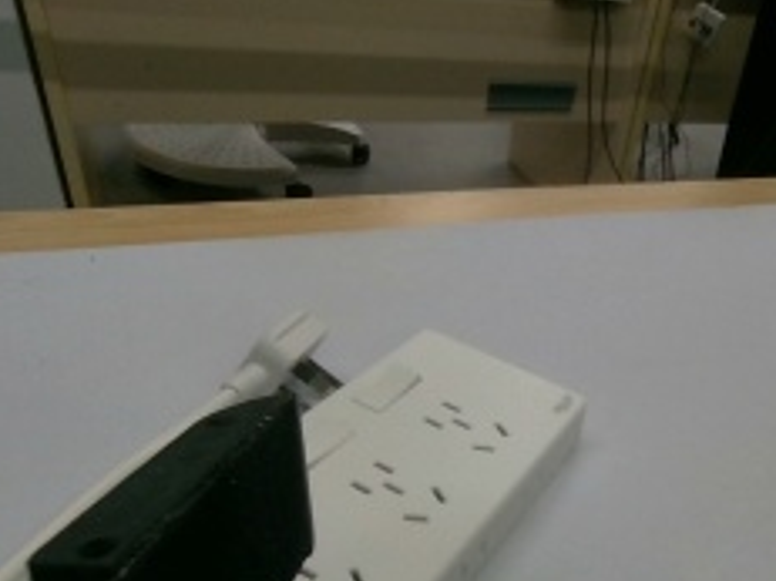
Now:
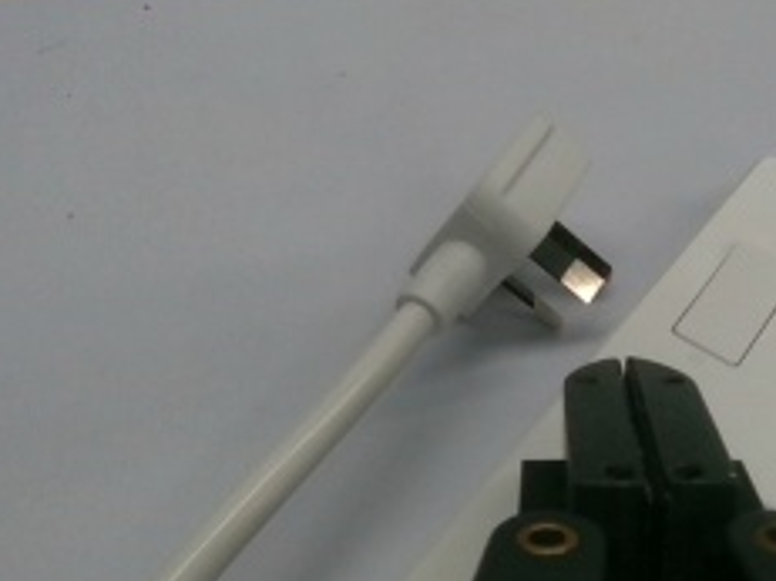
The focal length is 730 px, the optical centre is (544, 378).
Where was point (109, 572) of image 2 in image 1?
[58, 513]
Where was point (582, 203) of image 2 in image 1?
[338, 357]
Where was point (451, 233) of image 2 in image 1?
[251, 359]
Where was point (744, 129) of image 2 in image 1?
[441, 321]
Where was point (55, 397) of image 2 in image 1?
[32, 444]
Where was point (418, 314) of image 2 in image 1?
[230, 392]
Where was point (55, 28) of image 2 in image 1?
[36, 268]
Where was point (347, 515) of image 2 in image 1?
hidden
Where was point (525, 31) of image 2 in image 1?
[324, 271]
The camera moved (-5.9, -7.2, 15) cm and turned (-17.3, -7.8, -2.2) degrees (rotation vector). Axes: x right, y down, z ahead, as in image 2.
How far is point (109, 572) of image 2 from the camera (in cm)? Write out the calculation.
Match in image 1: (58, 513)
Lens distortion: small
Without the rotation = (58, 513) rotated by (17.3, 7.8, 2.2) degrees = (192, 273)
Shift in y = 273 − 572 = -299 px
Pixels from centre = 273 − 378 = -105 px
Depth = (focal length × move down − pixels from centre × move ahead) / shift = (730 × (-7.2) − (-105) × 15) / (-299) = (-5256 − (-1575)) / (-299) = -3681 / (-299) = 12.3 cm
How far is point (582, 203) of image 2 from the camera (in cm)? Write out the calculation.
Match in image 1: (338, 357)
Lens distortion: small
Without the rotation = (338, 357) rotated by (17.3, 7.8, 2.2) degrees = (439, 125)
Shift in x = 439 − 582 = -143 px
Pixels from centre = 439 − 544 = -105 px
Depth = (focal length × move right − pixels from centre × move ahead) / shift = (730 × (-5.9) − (-105) × 15) / (-143) = (-4307 − (-1575)) / (-143) = -2732 / (-143) = 19.1 cm
